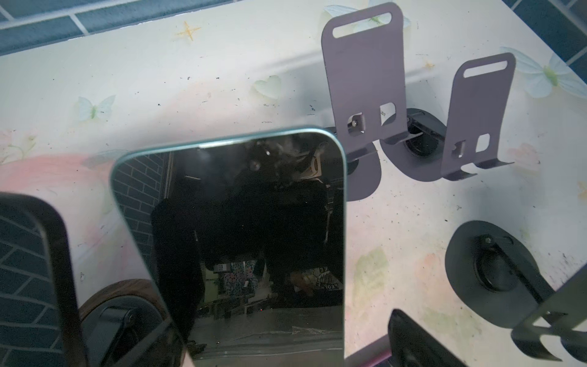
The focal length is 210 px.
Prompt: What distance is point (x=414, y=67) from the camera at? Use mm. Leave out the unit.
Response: 264

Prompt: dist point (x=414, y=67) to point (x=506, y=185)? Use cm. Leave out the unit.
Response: 16.6

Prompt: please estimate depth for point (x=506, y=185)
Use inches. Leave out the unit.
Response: 8.5

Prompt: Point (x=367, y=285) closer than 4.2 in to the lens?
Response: No.

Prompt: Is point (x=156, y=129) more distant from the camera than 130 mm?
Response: Yes.

